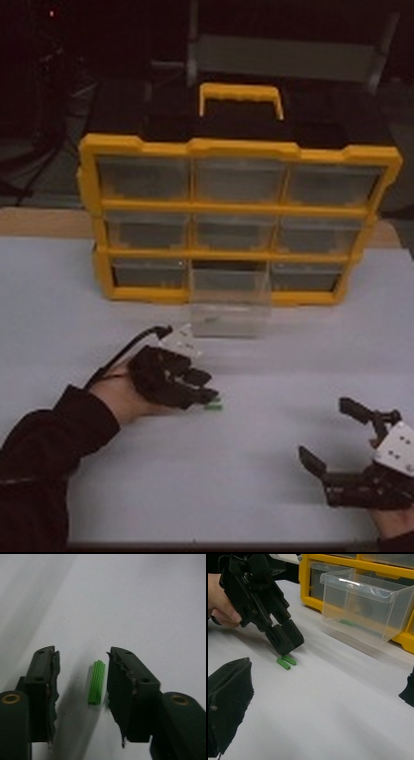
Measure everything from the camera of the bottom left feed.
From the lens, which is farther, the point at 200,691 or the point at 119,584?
the point at 119,584

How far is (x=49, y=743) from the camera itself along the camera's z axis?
97 millimetres

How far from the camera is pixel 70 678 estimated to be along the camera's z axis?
120 millimetres

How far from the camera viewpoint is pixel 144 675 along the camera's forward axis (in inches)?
3.11

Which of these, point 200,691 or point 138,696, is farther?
point 200,691

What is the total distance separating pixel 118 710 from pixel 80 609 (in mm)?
80

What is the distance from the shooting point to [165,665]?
5.66 inches

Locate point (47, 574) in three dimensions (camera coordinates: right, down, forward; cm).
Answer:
(-3.9, -5.9, 14.8)

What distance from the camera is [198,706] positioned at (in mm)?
74

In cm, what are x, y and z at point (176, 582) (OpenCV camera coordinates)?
(5.7, -5.9, 18.3)

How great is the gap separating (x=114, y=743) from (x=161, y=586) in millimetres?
124

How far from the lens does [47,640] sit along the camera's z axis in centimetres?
12.6

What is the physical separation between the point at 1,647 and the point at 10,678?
0.020 m

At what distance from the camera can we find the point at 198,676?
0.484 ft

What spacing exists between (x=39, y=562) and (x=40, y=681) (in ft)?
0.372

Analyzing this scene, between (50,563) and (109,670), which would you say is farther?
(50,563)

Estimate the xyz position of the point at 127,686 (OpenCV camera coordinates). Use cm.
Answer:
(0.8, 1.1, 8.0)

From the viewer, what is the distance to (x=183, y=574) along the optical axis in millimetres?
190

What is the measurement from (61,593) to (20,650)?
5.2 centimetres

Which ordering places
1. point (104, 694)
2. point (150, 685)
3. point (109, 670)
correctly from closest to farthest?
point (150, 685) < point (109, 670) < point (104, 694)

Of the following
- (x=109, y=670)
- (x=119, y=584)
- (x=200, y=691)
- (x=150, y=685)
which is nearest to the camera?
(x=150, y=685)

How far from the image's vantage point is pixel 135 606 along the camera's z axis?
159 millimetres

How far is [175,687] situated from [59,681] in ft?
0.230
